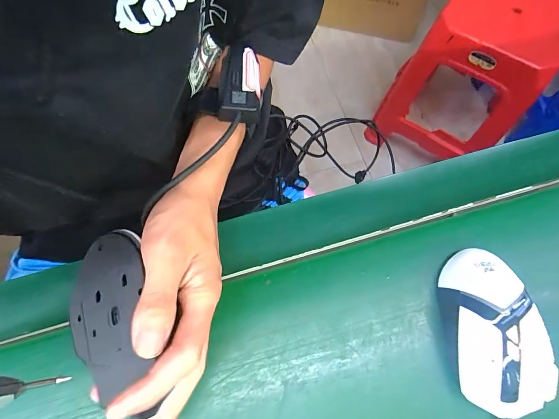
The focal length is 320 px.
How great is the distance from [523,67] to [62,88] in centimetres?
92.9

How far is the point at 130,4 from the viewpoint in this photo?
0.179 metres

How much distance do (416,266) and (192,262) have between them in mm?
203

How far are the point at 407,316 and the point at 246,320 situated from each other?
13.7cm

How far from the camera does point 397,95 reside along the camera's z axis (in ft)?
3.211

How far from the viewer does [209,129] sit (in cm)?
26.5

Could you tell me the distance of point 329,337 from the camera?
26.6 centimetres

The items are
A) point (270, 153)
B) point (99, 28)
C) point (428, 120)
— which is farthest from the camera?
point (428, 120)

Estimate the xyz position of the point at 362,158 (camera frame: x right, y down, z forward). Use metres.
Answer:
(0.310, -0.190, 1.170)

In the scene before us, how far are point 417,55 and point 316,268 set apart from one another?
0.866 meters

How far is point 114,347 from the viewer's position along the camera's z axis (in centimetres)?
19.9

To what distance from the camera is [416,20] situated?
1.386 m

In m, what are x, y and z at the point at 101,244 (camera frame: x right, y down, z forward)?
(-0.124, 0.025, 0.223)

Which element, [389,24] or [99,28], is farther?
[389,24]

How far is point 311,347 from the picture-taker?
26.4 centimetres

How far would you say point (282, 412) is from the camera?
0.812ft

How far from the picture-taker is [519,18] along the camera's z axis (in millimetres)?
751

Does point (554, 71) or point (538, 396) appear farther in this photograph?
point (554, 71)

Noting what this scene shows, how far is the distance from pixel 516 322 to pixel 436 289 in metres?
0.060

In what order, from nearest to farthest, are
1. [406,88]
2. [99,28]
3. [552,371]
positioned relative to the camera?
[99,28] < [552,371] < [406,88]

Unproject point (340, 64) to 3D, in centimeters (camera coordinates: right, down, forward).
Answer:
(26.2, -62.1, 134.7)

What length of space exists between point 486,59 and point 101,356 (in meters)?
0.949

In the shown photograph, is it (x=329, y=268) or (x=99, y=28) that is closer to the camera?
(x=99, y=28)
